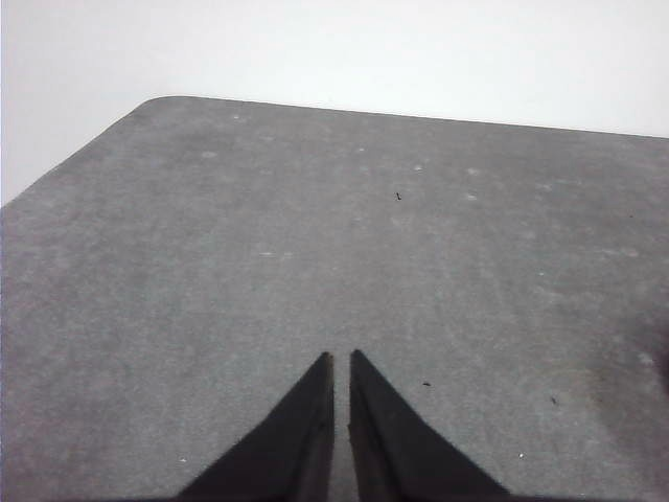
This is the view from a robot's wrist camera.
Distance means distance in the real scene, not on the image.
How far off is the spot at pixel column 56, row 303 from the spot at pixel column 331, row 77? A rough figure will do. About 50 cm, straight-line.
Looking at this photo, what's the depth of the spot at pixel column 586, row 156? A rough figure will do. Approximately 62 cm.
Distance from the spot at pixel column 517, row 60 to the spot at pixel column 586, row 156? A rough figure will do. That's roughly 17 cm.
